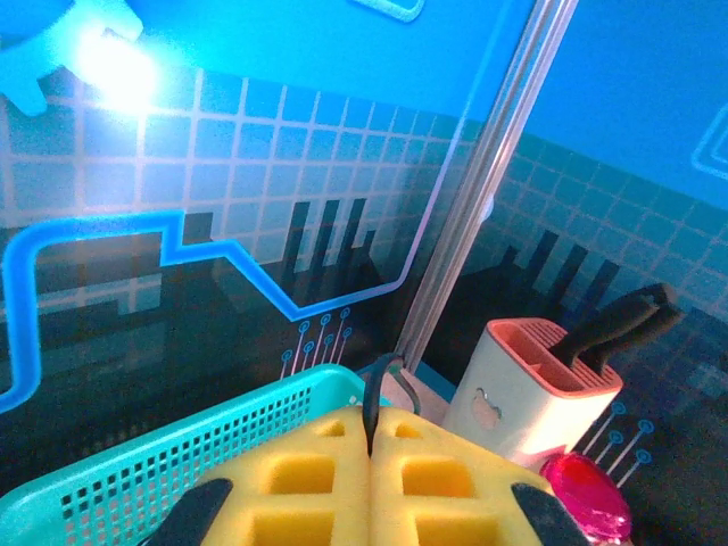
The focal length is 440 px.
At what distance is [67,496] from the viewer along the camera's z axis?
1.111 feet

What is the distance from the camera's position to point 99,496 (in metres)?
0.359

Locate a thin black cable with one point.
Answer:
(374, 393)

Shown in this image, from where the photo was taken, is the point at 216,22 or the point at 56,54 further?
the point at 216,22

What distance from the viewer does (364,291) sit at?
614 mm

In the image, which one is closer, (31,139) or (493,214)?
(31,139)

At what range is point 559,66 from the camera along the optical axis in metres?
0.562

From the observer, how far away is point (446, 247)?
2.266 feet

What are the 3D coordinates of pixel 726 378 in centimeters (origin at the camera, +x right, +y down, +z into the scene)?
(42.1, 12.3, 50.9)

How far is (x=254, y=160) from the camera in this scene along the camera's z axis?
0.375 metres

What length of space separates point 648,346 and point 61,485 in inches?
24.84

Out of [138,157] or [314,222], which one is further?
[314,222]

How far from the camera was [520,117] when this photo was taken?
594 millimetres

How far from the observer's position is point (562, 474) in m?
0.475

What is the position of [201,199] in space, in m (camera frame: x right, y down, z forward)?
(-0.131, -0.059, 0.357)

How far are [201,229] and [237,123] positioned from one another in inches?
3.63

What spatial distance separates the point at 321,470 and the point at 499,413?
47.8cm

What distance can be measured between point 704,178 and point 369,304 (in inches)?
16.92
